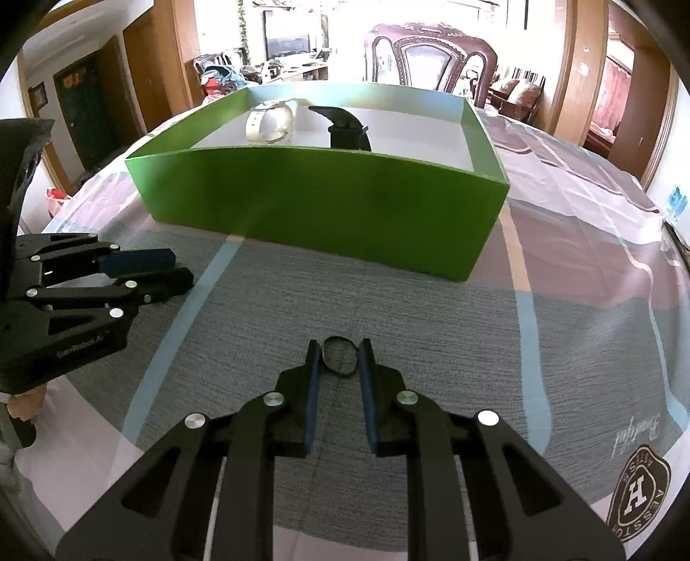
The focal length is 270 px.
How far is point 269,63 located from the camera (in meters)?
2.58

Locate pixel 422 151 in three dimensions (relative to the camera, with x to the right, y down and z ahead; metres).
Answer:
(0.090, -0.144, 0.261)

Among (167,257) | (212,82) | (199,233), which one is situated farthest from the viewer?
(212,82)

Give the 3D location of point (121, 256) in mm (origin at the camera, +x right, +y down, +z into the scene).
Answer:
(-143, -16, 129)

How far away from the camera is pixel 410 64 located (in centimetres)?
64.6

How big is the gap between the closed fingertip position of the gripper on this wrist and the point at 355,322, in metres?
0.02

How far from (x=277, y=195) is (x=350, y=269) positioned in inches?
2.48

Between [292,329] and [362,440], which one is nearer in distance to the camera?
[362,440]

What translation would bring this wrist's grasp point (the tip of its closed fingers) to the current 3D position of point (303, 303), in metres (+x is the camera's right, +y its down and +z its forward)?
(-0.023, -0.024, 0.022)

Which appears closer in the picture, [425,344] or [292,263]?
[425,344]

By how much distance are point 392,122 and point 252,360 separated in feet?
0.93

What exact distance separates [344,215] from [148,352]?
0.481 ft

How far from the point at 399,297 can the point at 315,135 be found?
0.24 m

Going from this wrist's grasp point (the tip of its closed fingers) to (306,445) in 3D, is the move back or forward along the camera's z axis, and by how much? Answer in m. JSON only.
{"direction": "back", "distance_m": 0.066}

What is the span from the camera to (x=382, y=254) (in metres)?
0.16

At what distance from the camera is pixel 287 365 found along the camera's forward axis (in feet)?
0.42

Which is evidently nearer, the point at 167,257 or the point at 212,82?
the point at 167,257

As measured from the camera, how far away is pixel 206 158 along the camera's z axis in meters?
0.13

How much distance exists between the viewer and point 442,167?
103 millimetres

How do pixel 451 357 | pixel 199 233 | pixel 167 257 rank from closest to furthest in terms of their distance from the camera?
pixel 451 357 < pixel 167 257 < pixel 199 233

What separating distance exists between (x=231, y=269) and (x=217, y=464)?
0.13 metres

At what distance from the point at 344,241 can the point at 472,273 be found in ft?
0.28

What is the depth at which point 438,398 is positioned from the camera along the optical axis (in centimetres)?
11.5

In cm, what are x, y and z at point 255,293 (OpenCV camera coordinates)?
(-5.2, 0.8, 15.6)

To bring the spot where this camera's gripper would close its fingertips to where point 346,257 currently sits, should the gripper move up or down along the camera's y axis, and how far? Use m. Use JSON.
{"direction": "up", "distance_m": 0.052}

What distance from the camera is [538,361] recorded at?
12.1 cm

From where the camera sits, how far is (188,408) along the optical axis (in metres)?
0.11
